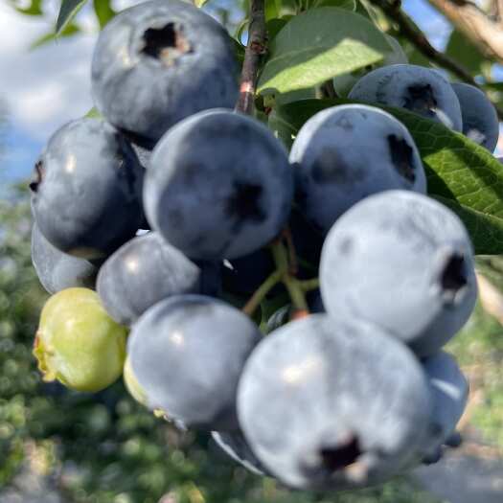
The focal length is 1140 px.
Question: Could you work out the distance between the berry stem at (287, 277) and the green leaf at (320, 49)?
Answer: I get 28 millimeters.

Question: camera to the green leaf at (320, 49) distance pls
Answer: 126 millimeters from the camera.

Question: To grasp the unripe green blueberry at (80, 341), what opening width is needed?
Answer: About 11 millimeters across.

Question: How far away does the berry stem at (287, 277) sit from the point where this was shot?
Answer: The depth is 115 millimeters.

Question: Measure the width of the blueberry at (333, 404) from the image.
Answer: 17 millimeters

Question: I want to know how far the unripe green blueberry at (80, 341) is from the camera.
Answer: Maybe 131 millimeters.

